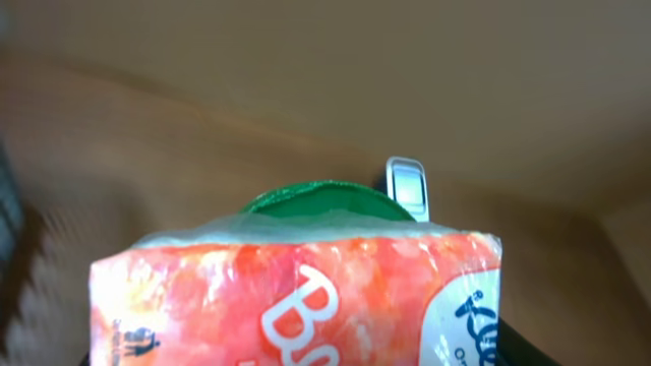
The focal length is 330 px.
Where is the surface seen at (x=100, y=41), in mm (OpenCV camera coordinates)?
(-368, -232, 530)

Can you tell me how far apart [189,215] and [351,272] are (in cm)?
48.9

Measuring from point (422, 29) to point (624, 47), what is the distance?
32.8cm

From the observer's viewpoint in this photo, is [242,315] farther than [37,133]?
No

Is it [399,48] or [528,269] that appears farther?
[528,269]

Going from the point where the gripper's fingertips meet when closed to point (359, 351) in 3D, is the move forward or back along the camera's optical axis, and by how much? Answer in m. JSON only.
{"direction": "back", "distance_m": 0.036}

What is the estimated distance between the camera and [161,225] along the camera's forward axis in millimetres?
475

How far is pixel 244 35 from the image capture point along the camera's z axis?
1.702 ft

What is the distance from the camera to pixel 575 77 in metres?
0.569

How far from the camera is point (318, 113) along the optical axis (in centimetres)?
64.8

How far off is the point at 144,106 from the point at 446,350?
2.125 ft

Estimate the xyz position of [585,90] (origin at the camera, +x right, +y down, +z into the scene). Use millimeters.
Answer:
(469, -169, 592)

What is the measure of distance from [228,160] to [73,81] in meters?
0.290

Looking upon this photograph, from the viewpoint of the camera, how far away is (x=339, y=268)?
6.1cm

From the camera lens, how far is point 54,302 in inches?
14.85

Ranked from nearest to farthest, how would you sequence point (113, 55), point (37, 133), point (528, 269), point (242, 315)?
point (242, 315) < point (37, 133) < point (113, 55) < point (528, 269)

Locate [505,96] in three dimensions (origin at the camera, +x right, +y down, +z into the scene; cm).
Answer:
(32.8, -16.2, 60.3)

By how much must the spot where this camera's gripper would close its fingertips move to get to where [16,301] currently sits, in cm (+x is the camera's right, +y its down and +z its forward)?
(-34.5, 9.7, 27.0)

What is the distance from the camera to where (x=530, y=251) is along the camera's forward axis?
0.757 metres

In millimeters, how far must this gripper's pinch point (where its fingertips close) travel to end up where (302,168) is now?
550

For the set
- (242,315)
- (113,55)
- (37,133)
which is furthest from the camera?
(113,55)

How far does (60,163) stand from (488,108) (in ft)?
2.363

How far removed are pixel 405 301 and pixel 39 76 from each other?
71.1 centimetres

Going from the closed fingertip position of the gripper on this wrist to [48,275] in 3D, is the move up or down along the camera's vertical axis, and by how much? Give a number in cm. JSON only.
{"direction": "down", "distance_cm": 7.5}

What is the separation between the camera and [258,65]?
1.849 feet

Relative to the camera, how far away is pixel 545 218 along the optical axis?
33.72 inches
